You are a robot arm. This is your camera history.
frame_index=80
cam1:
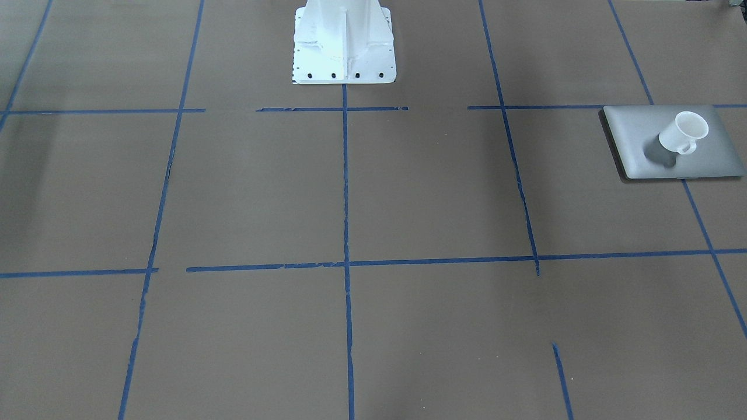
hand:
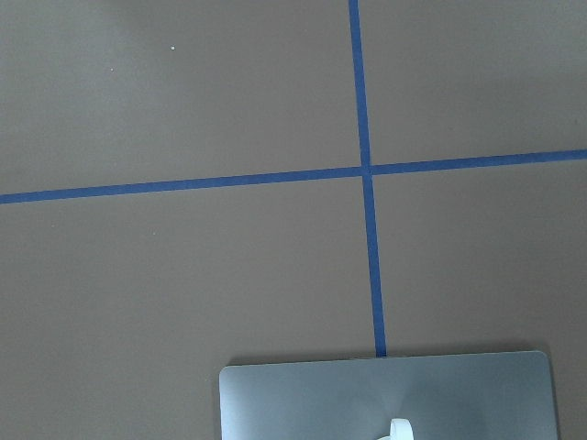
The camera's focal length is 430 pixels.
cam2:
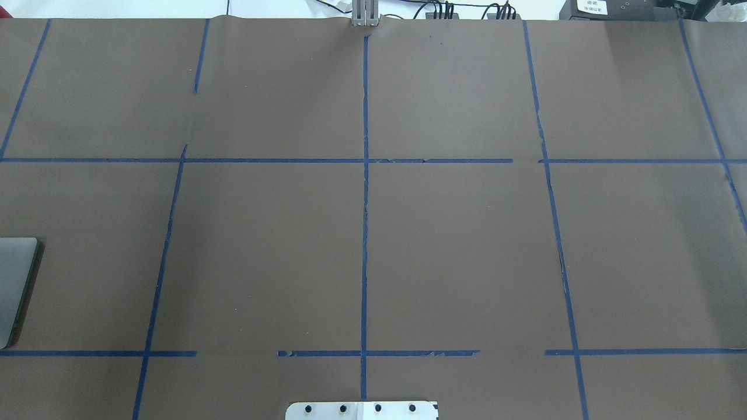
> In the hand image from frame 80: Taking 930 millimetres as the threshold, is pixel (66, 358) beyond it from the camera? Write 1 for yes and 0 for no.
0
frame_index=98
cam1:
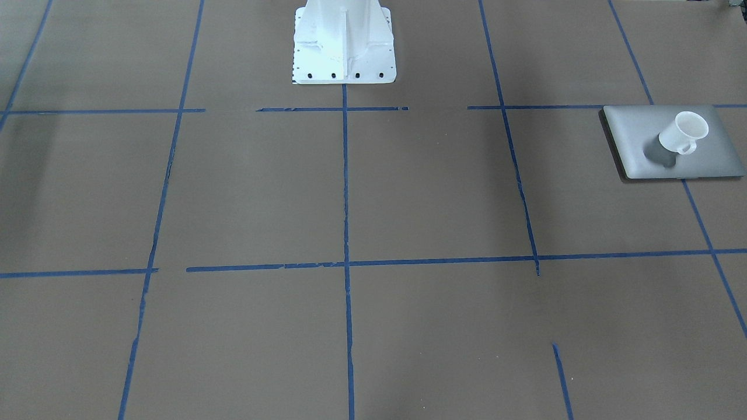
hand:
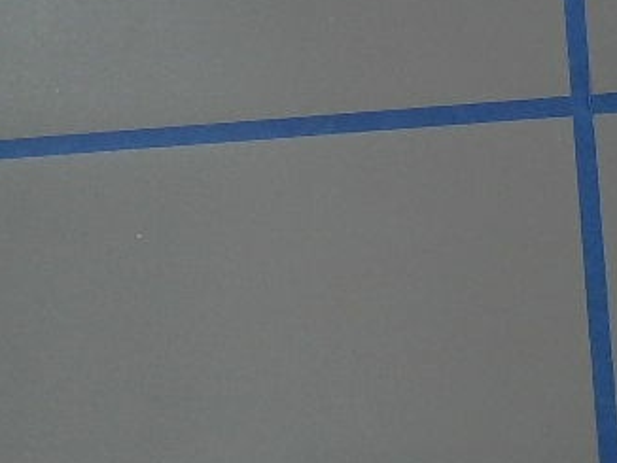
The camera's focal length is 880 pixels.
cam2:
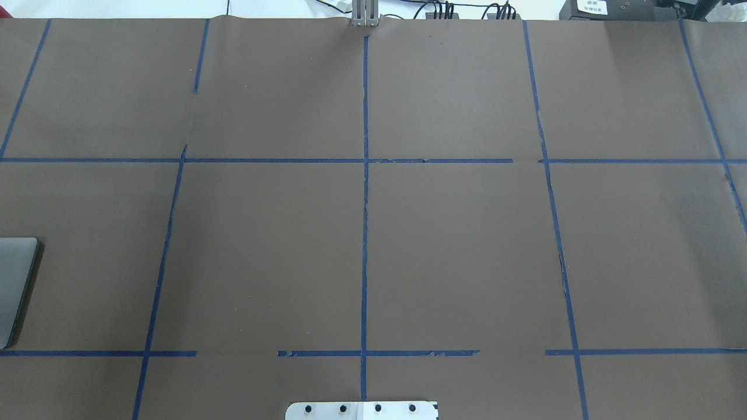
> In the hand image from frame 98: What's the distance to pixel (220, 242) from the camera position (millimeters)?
441
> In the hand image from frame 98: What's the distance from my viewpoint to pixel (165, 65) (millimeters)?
455
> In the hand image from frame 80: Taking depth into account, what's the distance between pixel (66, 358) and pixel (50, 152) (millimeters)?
219
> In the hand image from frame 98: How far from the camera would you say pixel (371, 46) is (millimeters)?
433
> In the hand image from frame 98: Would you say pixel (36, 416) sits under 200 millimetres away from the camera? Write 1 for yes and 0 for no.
0
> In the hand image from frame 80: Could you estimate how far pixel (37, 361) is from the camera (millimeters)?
436
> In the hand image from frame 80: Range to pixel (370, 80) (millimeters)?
437
